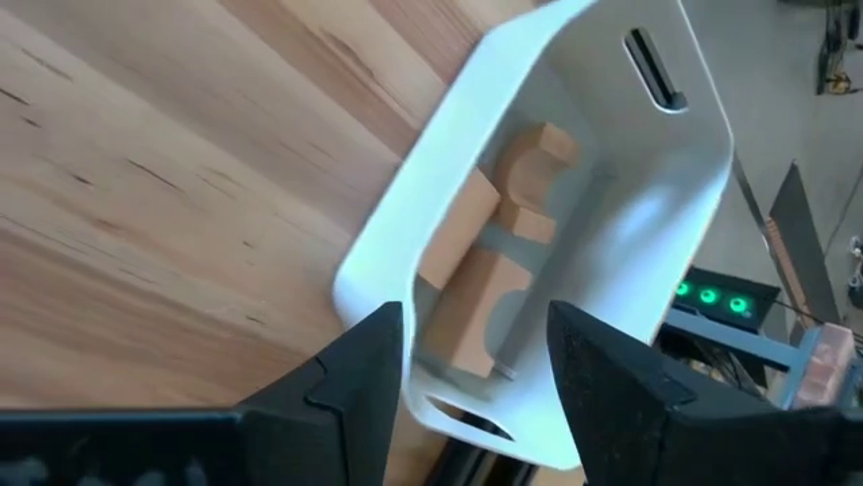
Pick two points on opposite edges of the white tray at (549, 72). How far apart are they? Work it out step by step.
Actual size ≈ 15.6 cm
Opposite edges: (420, 136), (675, 286)
Size in the image = sqrt((675 - 420)^2 + (286 - 136)^2) = 296 px
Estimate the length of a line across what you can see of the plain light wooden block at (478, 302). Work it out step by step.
Actual size ≈ 6.1 cm
Opposite edges: (451, 365), (500, 254)
Size in the image = sqrt((500 - 451)^2 + (365 - 254)^2) = 121 px
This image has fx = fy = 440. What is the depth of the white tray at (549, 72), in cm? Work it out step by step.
Depth = focal length * actual size / size in the image = 440 * 15.6 / 296 = 23.2 cm
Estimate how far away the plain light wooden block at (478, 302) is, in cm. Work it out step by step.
Depth = focal length * actual size / size in the image = 440 * 6.1 / 121 = 22.2 cm
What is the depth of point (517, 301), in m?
0.279
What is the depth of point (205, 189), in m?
0.169
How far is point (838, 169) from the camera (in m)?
3.482
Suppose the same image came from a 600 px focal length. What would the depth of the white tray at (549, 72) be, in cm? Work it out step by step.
Depth = focal length * actual size / size in the image = 600 * 15.6 / 296 = 31.6 cm
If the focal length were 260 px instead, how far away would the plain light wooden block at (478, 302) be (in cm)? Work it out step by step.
Depth = focal length * actual size / size in the image = 260 * 6.1 / 121 = 13.1 cm
